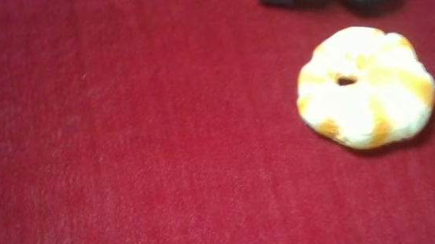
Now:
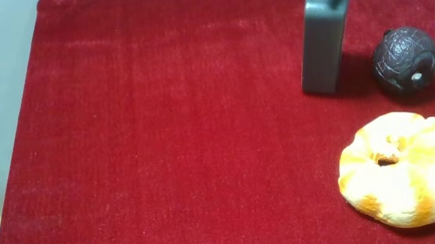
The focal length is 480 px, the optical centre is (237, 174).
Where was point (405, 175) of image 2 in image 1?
[364, 97]
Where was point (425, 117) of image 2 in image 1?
[385, 33]
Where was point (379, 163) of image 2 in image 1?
[339, 82]
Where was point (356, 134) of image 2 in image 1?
[315, 50]
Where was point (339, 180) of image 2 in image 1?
[298, 101]
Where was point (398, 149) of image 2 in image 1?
[358, 67]
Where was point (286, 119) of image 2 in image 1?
[244, 34]
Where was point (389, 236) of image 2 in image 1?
[347, 157]
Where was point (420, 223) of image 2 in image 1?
[377, 144]
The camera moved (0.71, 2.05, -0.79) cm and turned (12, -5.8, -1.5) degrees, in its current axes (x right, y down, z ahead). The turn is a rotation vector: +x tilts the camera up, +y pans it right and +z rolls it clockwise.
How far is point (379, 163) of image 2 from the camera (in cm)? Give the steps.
In image 1: (339, 82)
Lens distortion: small
With the camera's turn undone = (339, 82) rotated by (-12, 5.8, 1.5) degrees = (390, 186)
Shift in y = 186 - 163 = 23 px
Pixels from centre = 186 - 174 = 12 px
Depth = (focal length * move down - pixels from centre * move ahead) / shift = (480 * 2.05 - 12 * (-0.79)) / 23 = (984 - (-9.48)) / 23 = 993.48 / 23 = 43.2 cm
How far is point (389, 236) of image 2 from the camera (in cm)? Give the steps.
In image 1: (347, 157)
Lens distortion: small
With the camera's turn undone = (347, 157) rotated by (-12, 5.8, 1.5) degrees = (401, 263)
Shift in y = 263 - 236 = 27 px
Pixels from centre = 263 - 174 = 89 px
Depth = (focal length * move down - pixels from centre * move ahead) / shift = (480 * 2.05 - 89 * (-0.79)) / 27 = (984 - (-70.31)) / 27 = 1054.31 / 27 = 39.0 cm
